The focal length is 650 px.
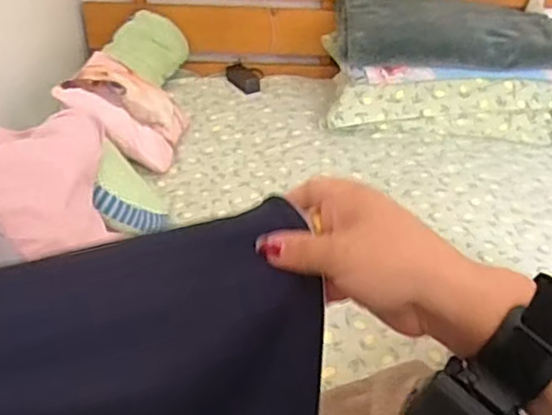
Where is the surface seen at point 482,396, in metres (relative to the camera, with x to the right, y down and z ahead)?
(0.106, 0.098, 0.325)

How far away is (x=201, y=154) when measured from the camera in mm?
1693

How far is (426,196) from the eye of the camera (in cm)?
153.7

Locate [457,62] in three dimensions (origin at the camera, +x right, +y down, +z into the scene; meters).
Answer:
(0.486, -0.389, 1.694)

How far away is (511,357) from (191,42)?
2033 millimetres

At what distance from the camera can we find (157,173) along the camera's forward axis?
1.581 metres

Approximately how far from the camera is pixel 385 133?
176.9 cm

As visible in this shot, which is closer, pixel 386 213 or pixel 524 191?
pixel 386 213

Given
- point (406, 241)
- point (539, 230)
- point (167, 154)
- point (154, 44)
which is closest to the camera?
point (406, 241)

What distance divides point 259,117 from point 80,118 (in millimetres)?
681

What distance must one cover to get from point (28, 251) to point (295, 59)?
47.11 inches

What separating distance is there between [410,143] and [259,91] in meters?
0.523

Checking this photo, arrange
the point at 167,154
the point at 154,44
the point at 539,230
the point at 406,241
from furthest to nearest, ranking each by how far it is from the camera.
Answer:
the point at 154,44
the point at 167,154
the point at 539,230
the point at 406,241

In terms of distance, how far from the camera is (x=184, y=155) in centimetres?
167.6

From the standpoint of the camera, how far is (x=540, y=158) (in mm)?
1623

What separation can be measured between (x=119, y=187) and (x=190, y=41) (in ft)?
3.081

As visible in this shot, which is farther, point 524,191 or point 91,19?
point 91,19

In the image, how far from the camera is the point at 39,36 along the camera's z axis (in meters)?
1.802

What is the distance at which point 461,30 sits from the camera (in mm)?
1690

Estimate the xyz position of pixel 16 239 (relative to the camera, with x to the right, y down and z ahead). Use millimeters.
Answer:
(-415, 51, 1127)

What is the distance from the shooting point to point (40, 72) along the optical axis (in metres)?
1.812

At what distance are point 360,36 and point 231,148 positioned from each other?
455mm

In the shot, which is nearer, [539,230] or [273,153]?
[539,230]
